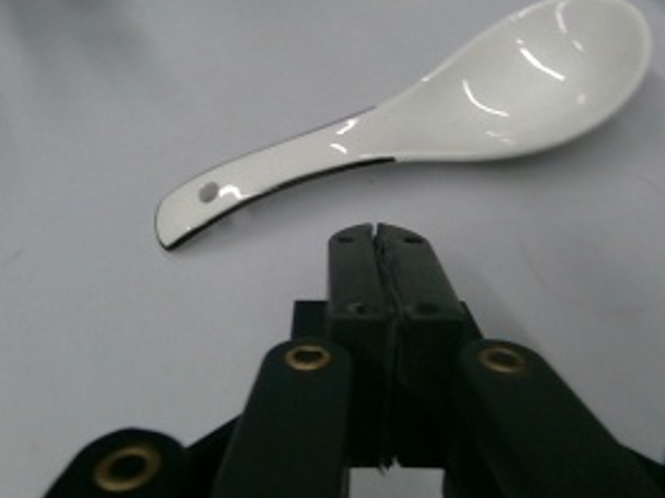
Query: Let me know the depth of pixel (x=18, y=319).
Result: Roughly 0.151 meters
Query: Looking at this photo, what's the depth of pixel (x=279, y=254)?
Result: Roughly 0.147 meters
Query: Checking: how far is pixel (x=620, y=130) from my camera right now?
Result: Roughly 0.145 meters
